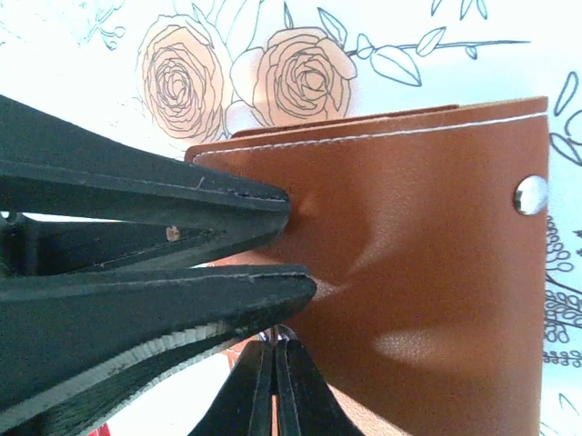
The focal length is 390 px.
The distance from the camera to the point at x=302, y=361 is 78 mm.
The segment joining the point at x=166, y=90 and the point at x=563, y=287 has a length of 111 mm.
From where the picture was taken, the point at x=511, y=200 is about 66 mm away.
